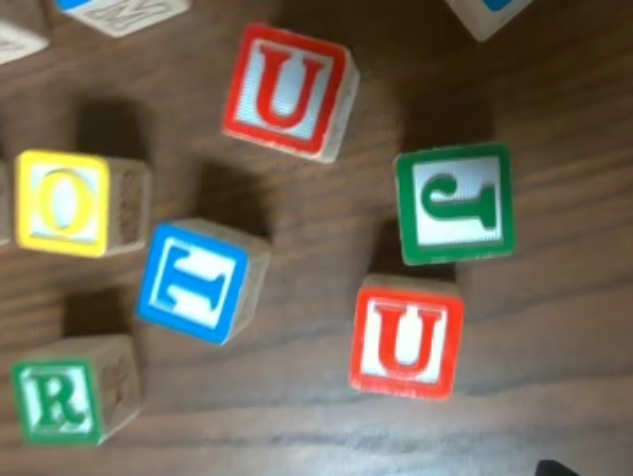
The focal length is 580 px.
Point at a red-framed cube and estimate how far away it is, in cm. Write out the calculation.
Pixel: (411, 310)
Edges: (353, 331), (459, 344)
Size in the image = √((459 − 353)² + (344 − 331)²) = 107 px
Actual size ≈ 3.0 cm
Distance = focal length × actual size / size in the image = 580 × 3.0 / 107 = 16.3 cm
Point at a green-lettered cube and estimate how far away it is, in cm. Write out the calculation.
Pixel: (453, 179)
Edges: (398, 210), (512, 198)
Size in the image = √((512 − 398)² + (210 − 198)²) = 115 px
Actual size ≈ 3.0 cm
Distance = focal length × actual size / size in the image = 580 × 3.0 / 115 = 15.1 cm
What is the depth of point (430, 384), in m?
0.17
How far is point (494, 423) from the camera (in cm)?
19.6
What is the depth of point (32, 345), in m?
0.22
